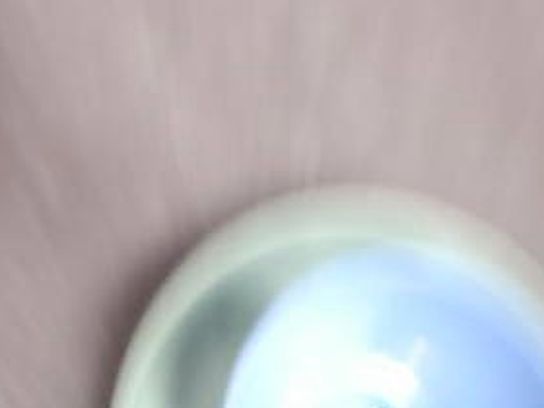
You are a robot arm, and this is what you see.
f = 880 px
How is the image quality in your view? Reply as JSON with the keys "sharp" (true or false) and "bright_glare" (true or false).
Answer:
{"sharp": false, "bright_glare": true}
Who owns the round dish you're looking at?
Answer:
I can't tell who owns it from a photo.
Find the depth of the bowl located at x=482, y=393.
Answer:
36.2 cm.
how far is it the bowl located at x=482, y=393 to the point at x=68, y=152
Answer:
20.1 cm.
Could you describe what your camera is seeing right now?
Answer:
A pale, round, bowl-like object with a greenish-white rim sits at the bottom right, partly out of view, with a shiny light-blue rounded object inside it. They rest on a plain pinkish-grey surface with faint streaks, and the rest of the view is empty.
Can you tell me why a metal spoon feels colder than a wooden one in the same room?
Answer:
Metal conducts heat away from your hand faster than wood does.
In this image, which is closer: the point at x=443, y=30 or the point at x=41, y=166?
Answer:
The point at x=41, y=166.
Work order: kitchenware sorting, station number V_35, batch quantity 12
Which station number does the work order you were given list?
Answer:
Station V_35
